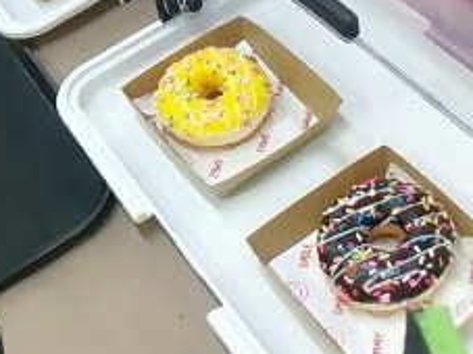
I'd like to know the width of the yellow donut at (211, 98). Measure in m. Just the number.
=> 0.092
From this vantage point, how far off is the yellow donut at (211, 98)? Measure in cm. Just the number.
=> 61.7
